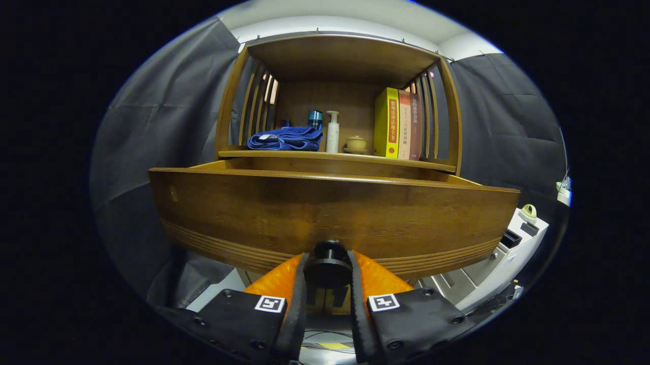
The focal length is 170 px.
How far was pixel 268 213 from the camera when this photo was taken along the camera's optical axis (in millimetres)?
148

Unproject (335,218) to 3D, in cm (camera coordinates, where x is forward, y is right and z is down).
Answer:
(14.6, 0.6, 3.0)

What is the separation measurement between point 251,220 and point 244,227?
0.046ft

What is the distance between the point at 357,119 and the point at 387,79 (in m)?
0.251

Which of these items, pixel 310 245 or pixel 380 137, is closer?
pixel 310 245

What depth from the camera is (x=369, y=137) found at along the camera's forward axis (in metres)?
0.637

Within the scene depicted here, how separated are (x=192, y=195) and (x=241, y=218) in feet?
0.257

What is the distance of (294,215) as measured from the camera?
0.481 feet

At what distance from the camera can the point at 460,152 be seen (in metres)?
0.283

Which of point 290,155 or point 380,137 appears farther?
point 380,137

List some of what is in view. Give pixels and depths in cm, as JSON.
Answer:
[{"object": "table", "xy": [335, 154], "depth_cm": 31.2}]

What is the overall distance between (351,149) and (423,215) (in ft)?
1.568

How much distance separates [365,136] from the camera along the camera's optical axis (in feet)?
2.092

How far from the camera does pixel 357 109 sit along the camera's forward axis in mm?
615

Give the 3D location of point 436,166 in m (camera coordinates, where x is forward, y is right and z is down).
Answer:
(0.304, 0.233, -0.058)

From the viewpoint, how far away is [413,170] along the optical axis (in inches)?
14.05

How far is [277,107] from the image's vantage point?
624 millimetres
